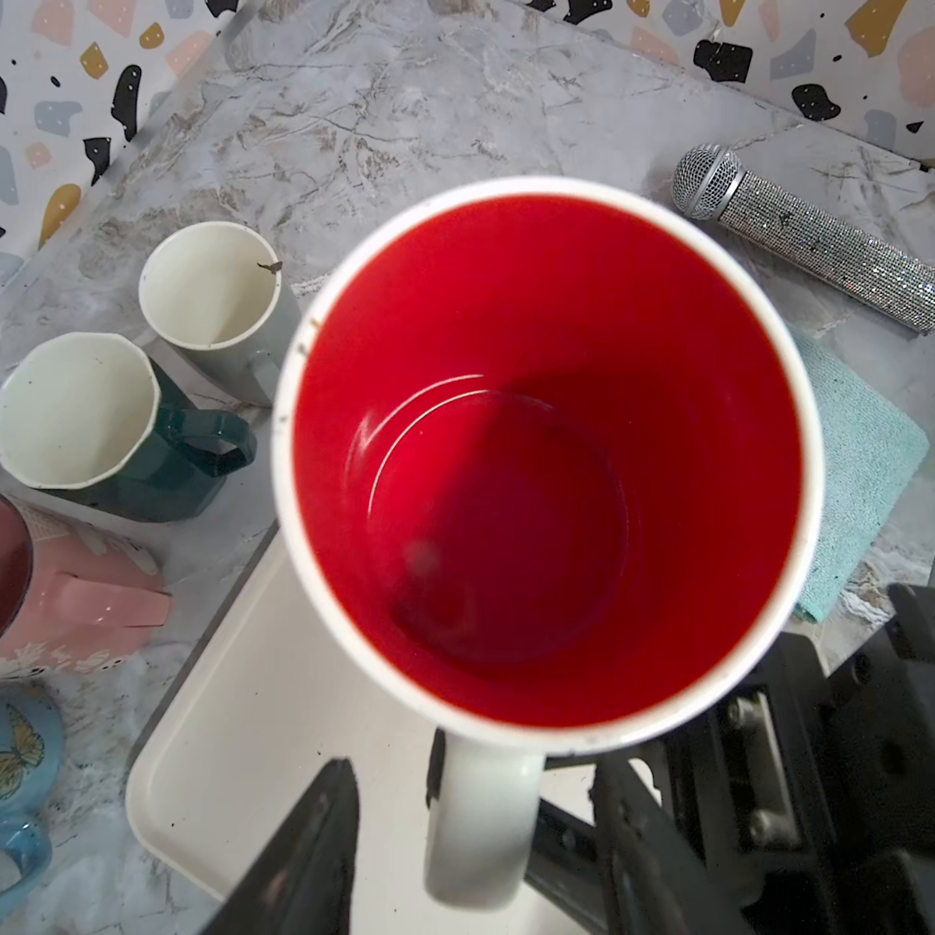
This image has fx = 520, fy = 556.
Q: Which way do you shift the gripper sideways to widen the gap between it and the dark green mug at (102, 433)? Answer in JSON.
A: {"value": "right"}
Q: would the gripper's fingertips end up beyond the dark green mug at (102, 433) after going 55 centimeters forward? Answer in JSON.
A: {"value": true}
